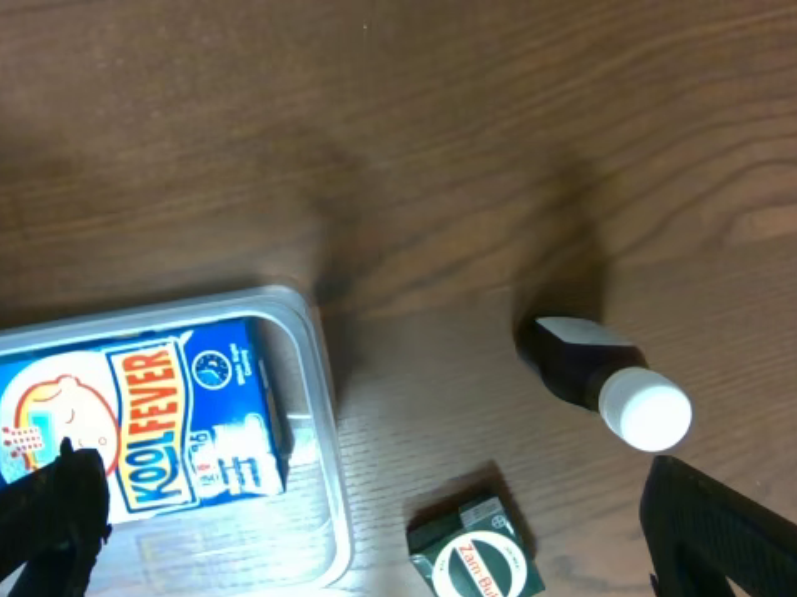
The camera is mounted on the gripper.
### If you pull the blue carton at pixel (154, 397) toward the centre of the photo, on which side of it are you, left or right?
right

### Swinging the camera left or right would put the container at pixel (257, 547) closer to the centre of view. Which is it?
left

